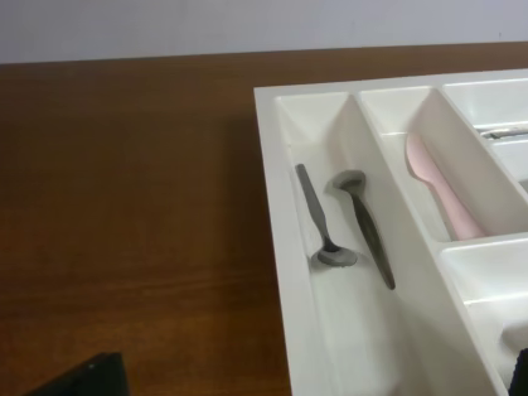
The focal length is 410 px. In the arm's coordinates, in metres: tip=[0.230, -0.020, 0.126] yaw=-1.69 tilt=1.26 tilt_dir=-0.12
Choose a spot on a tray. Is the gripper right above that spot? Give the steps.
Tray: at (401, 353)
Where the gripper would land: below the image
Gap right in the image ≈ 0.050 m
Gap up in the image ≈ 0.080 m
Image right, in the arm's axes = (cos(yaw), sin(yaw)) = (cos(-1.69), sin(-1.69)) = (-0.119, -0.993)
Image up, in the arm's axes = (-sin(yaw), cos(yaw)) = (0.993, -0.119)
Move = gap right × image right + gap up × image up = 0.050 × (-0.119, -0.993) + 0.080 × (0.993, -0.119) = (0.073, -0.059) m
Goal = tip + move = (0.230, -0.020) + (0.073, -0.059) = (0.303, -0.079) m
Distance to move = √(0.073² + (-0.059)²) = 0.094 m
Lined up (within 0.02 m)? 0.094 ≥ 0.02, so no
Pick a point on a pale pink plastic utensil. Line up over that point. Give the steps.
Pale pink plastic utensil: at (451, 207)
Where the gripper would land: below the image
Gap right in the image ≈ 0.108 m
Gap up in the image ≈ 0.211 m
Image right, in the arm's axes = (cos(yaw), sin(yaw)) = (cos(-1.69), sin(-1.69)) = (-0.119, -0.993)
Image up, in the arm's axes = (-sin(yaw), cos(yaw)) = (0.993, -0.119)
Move = gap right × image right + gap up × image up = 0.108 × (-0.119, -0.993) + 0.211 × (0.993, -0.119) = (0.197, -0.132) m
Goal = tip + move = (0.230, -0.020) + (0.197, -0.132) = (0.427, -0.152) m
Distance to move = √(0.197² + (-0.132)²) = 0.237 m
Already lined up (within 0.02 m)? 0.237 ≥ 0.02, so no
